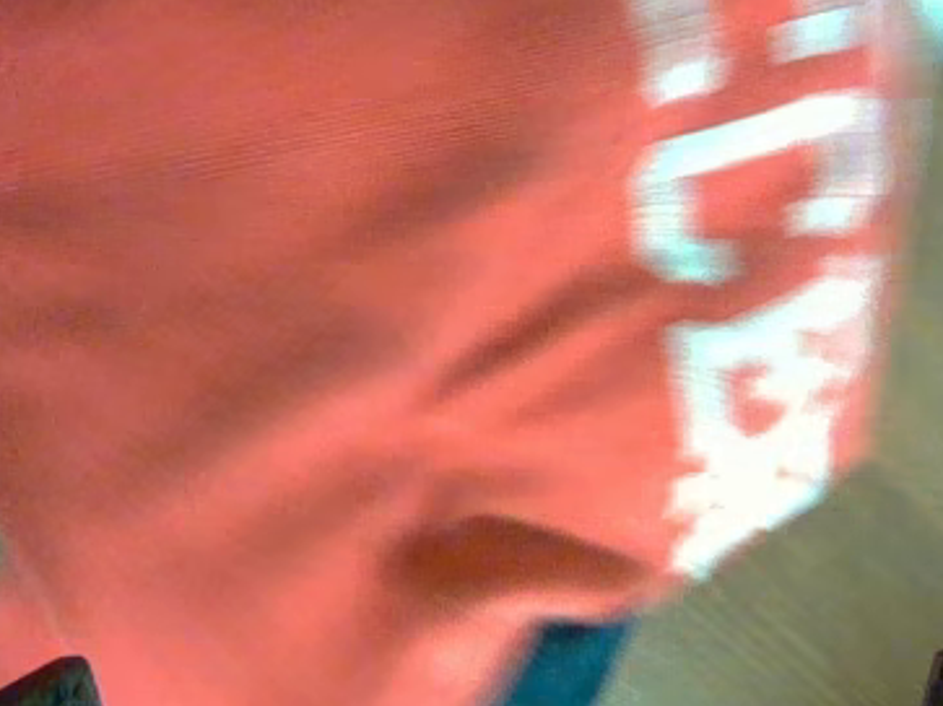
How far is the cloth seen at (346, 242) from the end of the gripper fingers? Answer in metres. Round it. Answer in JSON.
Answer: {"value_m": 0.08}
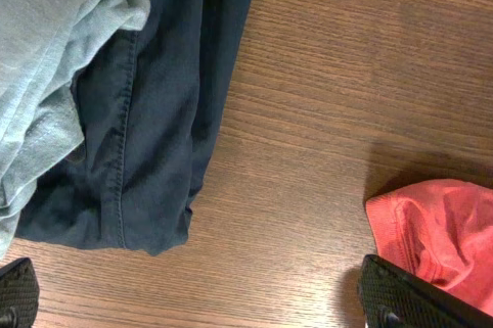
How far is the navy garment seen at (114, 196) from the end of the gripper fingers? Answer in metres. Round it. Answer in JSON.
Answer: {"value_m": 0.10}
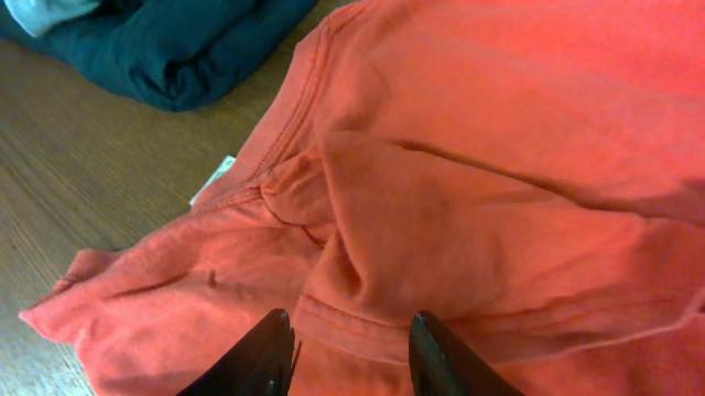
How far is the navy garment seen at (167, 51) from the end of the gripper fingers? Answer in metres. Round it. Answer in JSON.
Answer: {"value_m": 0.17}
